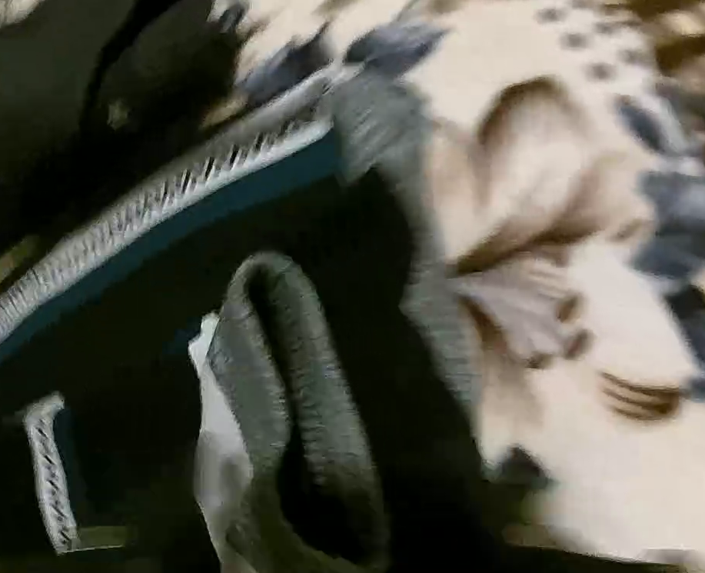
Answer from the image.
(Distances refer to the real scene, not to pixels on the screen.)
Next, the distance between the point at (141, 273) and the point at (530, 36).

The distance is about 21 cm.

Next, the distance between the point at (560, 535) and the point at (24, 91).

The distance is about 33 cm.

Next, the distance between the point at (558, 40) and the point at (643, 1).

The distance is about 6 cm.

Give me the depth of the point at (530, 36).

I'd say 18 cm.

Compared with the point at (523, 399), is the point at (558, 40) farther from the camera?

yes

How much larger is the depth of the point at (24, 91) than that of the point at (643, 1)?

Roughly 3 cm farther from the camera.

